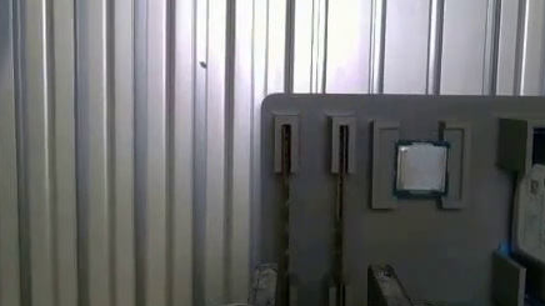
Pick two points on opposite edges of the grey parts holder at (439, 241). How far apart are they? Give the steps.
True span ≈ 17.0 cm
Edge pixels: (262, 228), (510, 231)
Span in pixels = √((510 - 262)² + (231 - 228)²) = 248 px
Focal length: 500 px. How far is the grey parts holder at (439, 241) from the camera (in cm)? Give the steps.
Depth = focal length × true span / span in pixels = 500 × 17.0 / 248 = 34.3 cm
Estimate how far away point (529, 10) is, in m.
0.332
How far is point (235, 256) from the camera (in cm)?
34.2
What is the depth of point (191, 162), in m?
0.336
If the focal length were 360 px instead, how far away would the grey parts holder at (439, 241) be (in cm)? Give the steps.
Depth = focal length × true span / span in pixels = 360 × 17.0 / 248 = 24.7 cm
